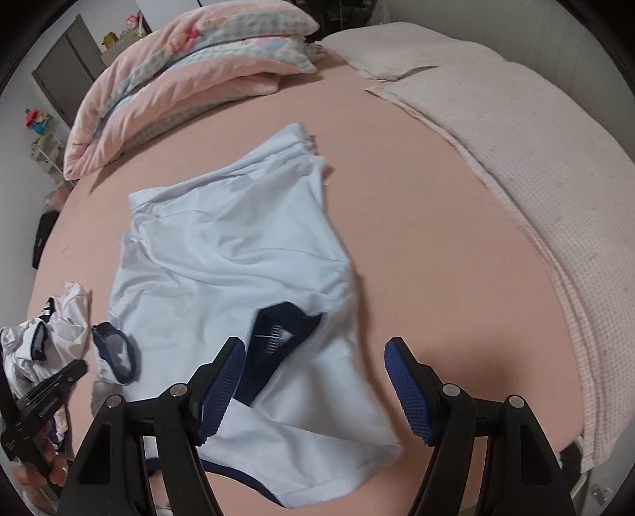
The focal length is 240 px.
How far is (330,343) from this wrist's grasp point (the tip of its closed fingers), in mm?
46

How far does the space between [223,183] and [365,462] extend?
370mm

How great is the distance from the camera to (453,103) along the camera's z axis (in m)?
0.269

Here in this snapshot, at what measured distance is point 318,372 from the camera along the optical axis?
0.555 feet

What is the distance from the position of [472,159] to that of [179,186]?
431 millimetres

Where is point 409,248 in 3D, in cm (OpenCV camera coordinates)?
(8.9, -2.6, 22.4)

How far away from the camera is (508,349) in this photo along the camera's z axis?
0.158 meters

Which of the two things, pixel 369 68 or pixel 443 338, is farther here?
pixel 369 68

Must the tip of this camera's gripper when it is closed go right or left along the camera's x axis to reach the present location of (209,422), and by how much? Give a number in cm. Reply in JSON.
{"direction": "left", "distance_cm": 3.7}

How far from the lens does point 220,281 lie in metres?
0.237

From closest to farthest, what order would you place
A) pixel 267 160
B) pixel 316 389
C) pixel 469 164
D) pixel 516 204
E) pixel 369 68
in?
pixel 316 389 < pixel 516 204 < pixel 469 164 < pixel 267 160 < pixel 369 68

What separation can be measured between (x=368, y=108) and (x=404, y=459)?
489 mm

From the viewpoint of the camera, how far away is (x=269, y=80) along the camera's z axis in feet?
1.503

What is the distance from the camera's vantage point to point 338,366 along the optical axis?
170mm

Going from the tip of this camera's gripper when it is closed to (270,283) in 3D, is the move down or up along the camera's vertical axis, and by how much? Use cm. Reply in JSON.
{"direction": "up", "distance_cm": 3.0}

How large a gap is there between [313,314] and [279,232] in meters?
0.121

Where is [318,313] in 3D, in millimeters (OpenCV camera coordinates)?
(1, 26, 169)

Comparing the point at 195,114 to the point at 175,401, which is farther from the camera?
the point at 195,114

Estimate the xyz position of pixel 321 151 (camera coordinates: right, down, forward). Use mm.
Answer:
(7, -178, 320)

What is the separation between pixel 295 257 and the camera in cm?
22.0

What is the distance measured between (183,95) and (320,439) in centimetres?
71.4

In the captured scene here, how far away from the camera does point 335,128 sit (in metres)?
0.342

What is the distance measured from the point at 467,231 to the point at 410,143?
6.45 inches

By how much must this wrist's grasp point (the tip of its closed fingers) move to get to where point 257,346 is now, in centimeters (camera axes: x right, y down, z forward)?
(-4.2, 1.2, 3.2)

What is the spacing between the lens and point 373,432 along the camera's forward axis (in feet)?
0.463

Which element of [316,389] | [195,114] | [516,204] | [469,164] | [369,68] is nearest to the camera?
[316,389]

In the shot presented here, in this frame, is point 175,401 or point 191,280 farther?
point 191,280
